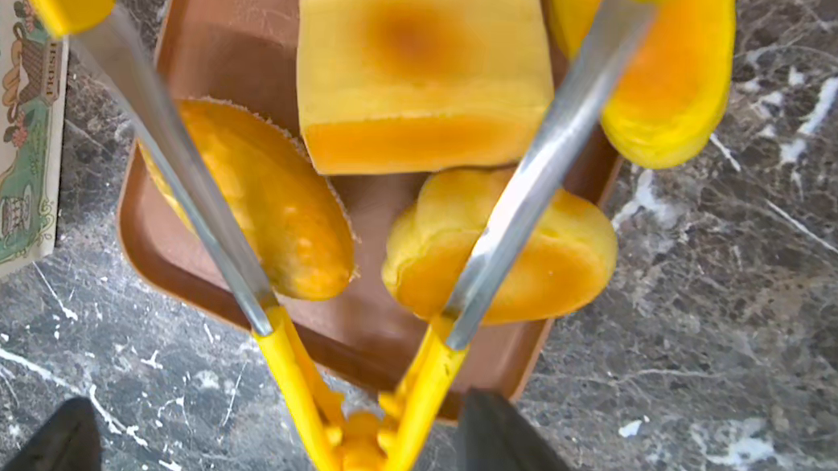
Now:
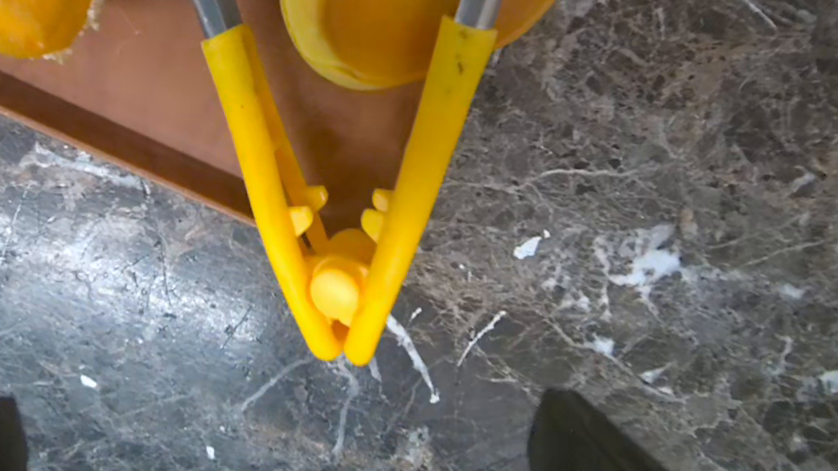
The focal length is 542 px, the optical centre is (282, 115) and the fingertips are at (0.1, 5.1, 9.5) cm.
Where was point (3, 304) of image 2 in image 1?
[232, 440]
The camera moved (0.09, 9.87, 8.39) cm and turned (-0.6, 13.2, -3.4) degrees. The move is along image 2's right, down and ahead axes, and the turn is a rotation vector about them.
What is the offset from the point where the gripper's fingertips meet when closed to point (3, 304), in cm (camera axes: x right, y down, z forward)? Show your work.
Match in image 1: (232, 440)
Lens distortion: small, but non-square pixels can throw off triangulation
Depth by eye ~ 21.6 cm
Right of the camera ~ -11.1 cm
Down from the camera ~ 7.1 cm
From the fingertips = (right, down, depth) - fingertips = (-11.1, 7.1, 21.6) - (0.1, 5.1, 9.5) = (-11.2, 2.0, 12.1) cm
Would closing now pinch that exact spot? no
